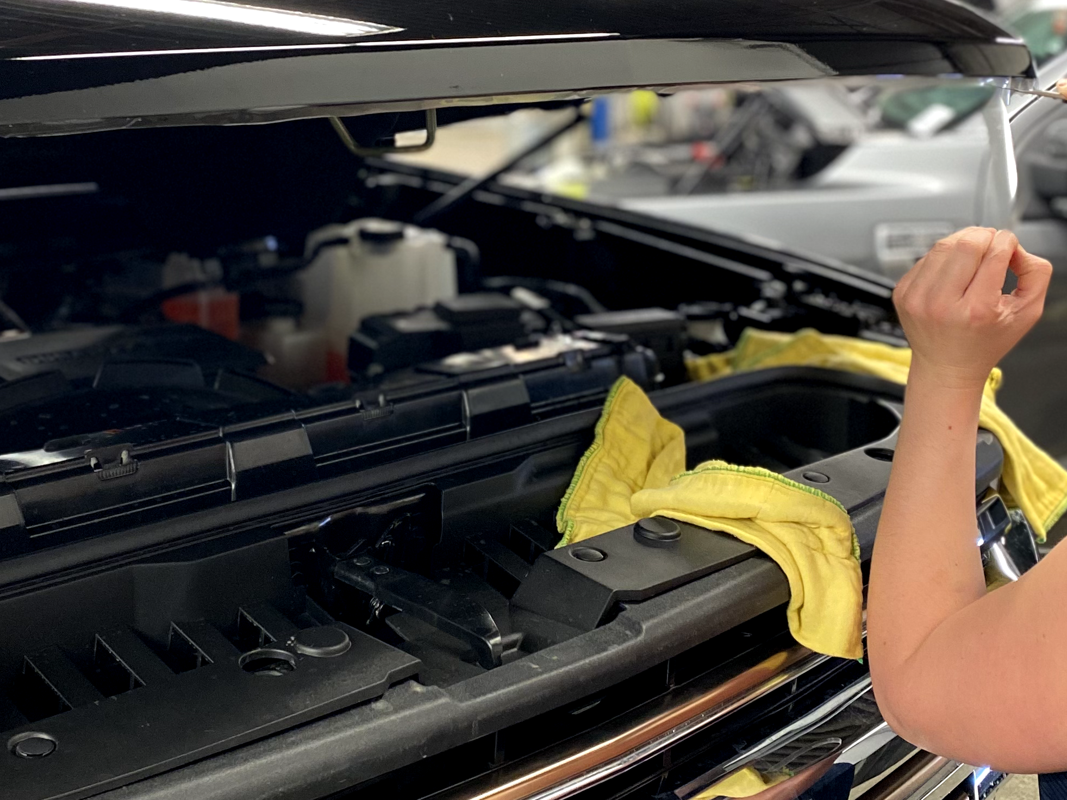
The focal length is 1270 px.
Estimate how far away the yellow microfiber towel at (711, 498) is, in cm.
108.8
